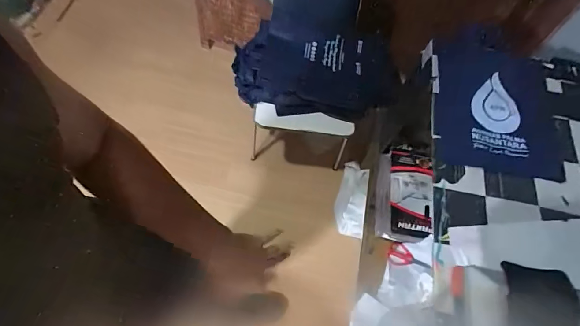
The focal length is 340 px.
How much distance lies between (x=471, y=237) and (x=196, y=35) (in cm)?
171.9

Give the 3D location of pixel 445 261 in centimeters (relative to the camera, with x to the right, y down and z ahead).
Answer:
(33.6, 21.4, 73.1)

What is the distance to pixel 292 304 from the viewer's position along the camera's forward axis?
148.1cm

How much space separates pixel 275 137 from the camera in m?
1.73

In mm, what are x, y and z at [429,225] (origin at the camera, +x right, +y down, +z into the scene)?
(478, 215, 1155)

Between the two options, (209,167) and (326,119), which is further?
(209,167)

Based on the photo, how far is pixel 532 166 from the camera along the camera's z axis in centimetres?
86.4

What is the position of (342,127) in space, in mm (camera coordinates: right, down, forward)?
(199, -135, 1290)

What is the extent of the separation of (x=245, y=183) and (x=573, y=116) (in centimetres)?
126.2

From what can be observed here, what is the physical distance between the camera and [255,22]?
1633mm

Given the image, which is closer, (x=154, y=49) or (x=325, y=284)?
(x=325, y=284)

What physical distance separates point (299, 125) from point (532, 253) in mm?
809

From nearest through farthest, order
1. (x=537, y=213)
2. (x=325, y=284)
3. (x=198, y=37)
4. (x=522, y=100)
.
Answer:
(x=537, y=213) < (x=522, y=100) < (x=325, y=284) < (x=198, y=37)

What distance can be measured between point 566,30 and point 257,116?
1.24 m

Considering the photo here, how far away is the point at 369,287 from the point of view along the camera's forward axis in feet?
3.78

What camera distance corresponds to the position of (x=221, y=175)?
1643mm

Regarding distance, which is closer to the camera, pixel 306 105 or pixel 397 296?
pixel 397 296

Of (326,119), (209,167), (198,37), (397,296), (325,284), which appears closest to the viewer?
(397,296)

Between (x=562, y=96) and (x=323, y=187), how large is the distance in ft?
3.23

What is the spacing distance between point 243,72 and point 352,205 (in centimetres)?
78.8

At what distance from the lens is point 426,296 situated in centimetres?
109.2

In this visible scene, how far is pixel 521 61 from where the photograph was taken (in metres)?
1.06

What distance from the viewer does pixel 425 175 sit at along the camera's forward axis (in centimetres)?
123.1
